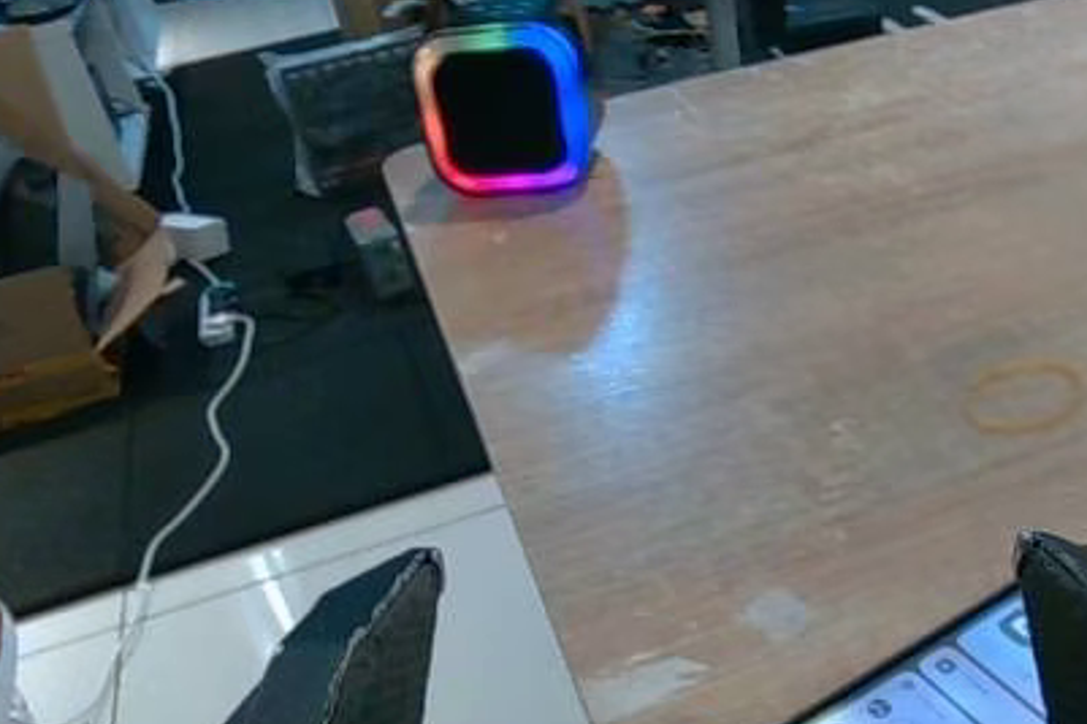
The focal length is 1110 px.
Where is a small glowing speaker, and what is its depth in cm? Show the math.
Location: (508, 98)
Edges: (412, 73), (586, 45)
Apparent span = √((586 - 412)² + (73 - 45)²) = 176 px
True span ≈ 8.5 cm
Distance from the camera = focal length × true span / apparent span = 1110 × 8.5 / 176 = 53.6 cm
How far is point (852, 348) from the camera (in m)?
0.40
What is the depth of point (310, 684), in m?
0.08
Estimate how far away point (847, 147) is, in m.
0.56
